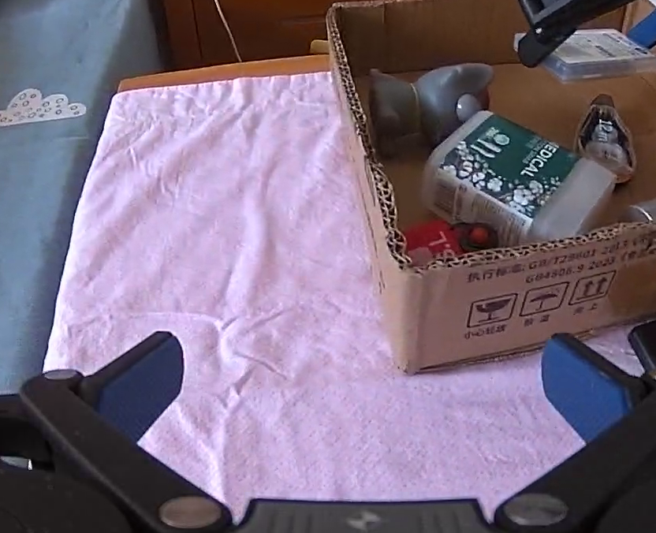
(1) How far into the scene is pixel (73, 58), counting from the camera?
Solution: The distance from the camera to pixel (73, 58) comes out to 65.0cm.
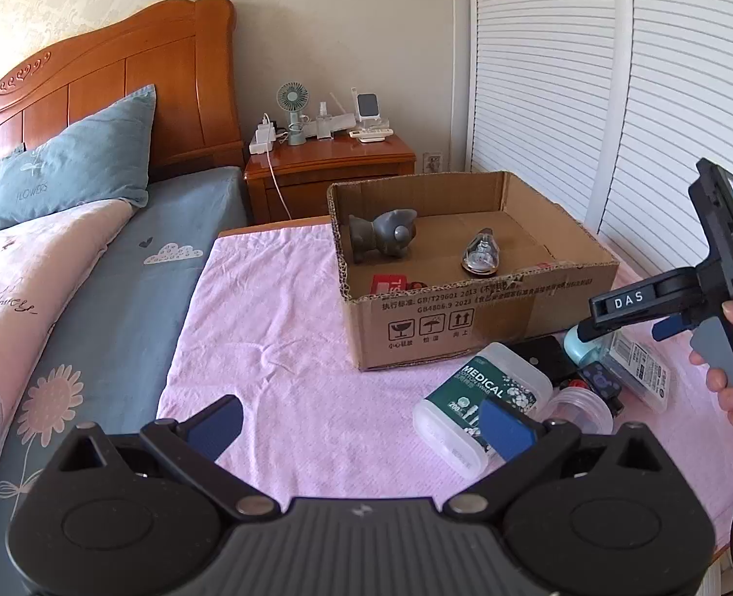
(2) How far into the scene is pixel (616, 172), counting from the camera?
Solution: The distance from the camera to pixel (616, 172) comes out to 57.5cm.
